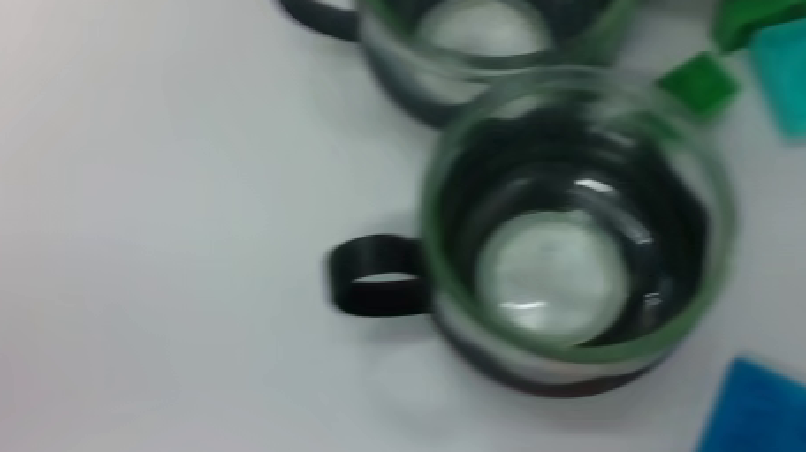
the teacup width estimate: 2.9 inches.
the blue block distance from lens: 10.7 inches.
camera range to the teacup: 11.7 inches.
